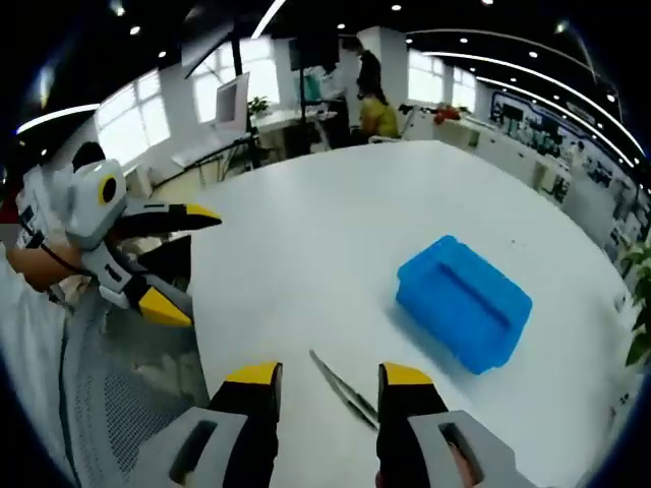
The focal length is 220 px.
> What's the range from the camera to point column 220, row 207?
It's 48.3 centimeters away.
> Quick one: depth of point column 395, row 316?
25.3 centimeters from the camera.
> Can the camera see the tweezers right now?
Yep
